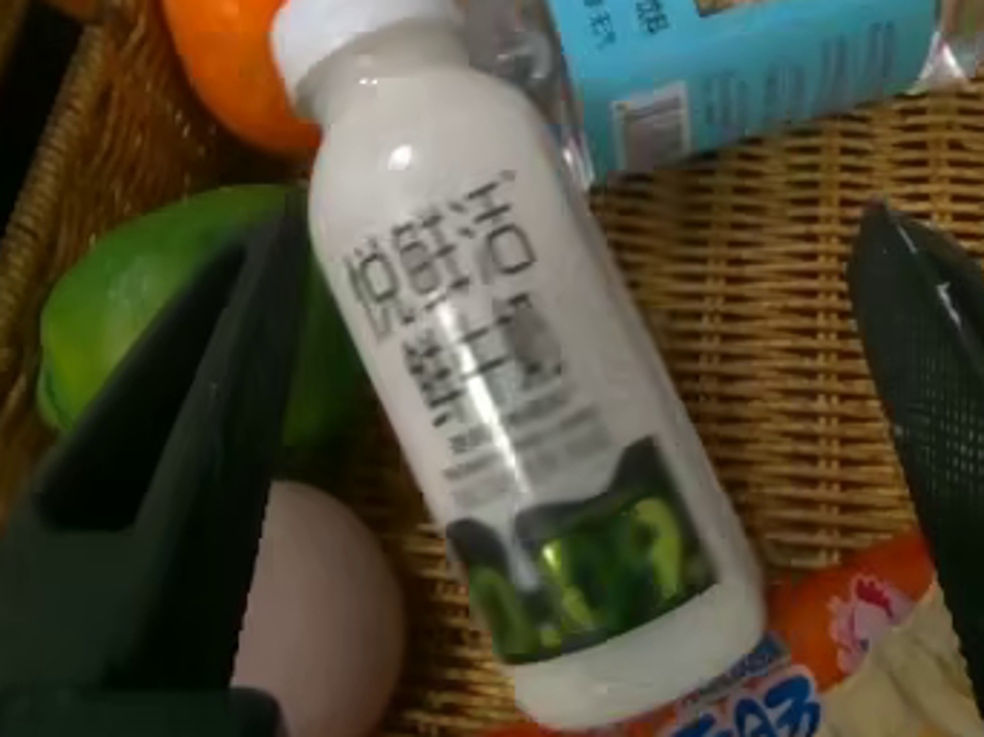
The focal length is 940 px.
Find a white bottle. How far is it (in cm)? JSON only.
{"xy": [576, 499], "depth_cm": 17.0}
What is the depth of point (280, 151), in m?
0.264
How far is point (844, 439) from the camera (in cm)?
22.3
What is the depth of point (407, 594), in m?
0.223
